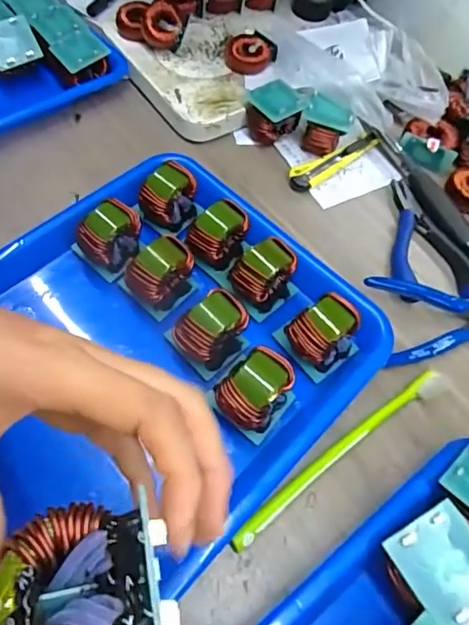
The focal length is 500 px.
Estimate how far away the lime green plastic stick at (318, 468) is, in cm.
33.2
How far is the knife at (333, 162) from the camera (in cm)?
47.8
